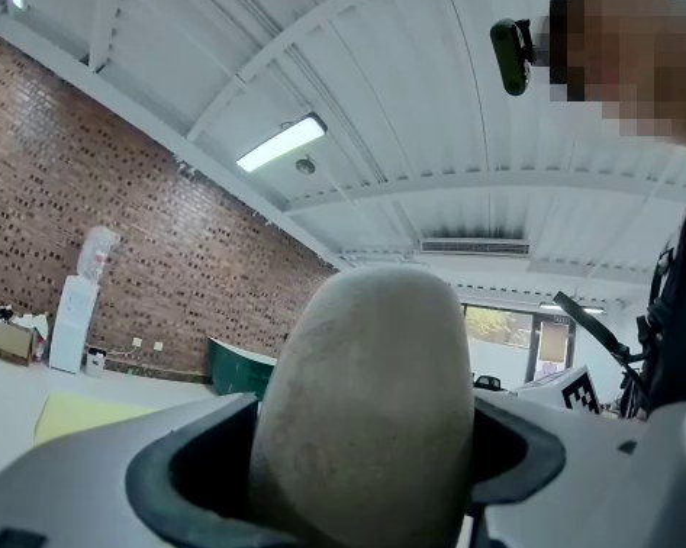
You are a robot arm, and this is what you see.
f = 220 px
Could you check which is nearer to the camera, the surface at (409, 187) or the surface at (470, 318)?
the surface at (409, 187)
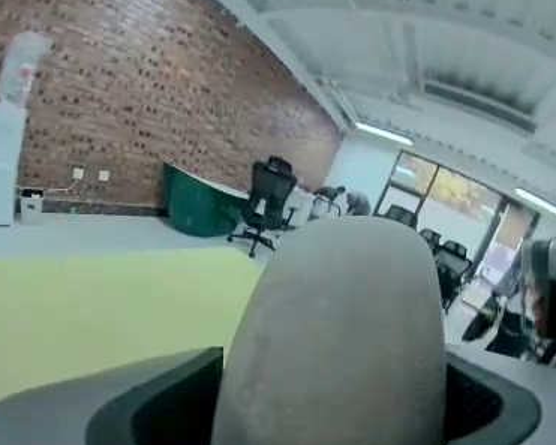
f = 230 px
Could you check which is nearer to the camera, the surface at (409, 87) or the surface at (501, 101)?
the surface at (501, 101)
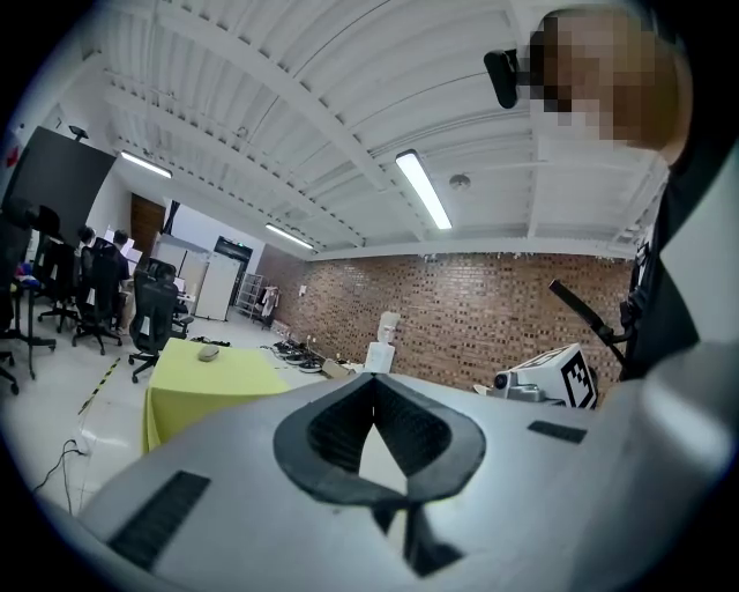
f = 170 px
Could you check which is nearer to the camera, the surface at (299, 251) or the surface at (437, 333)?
the surface at (437, 333)
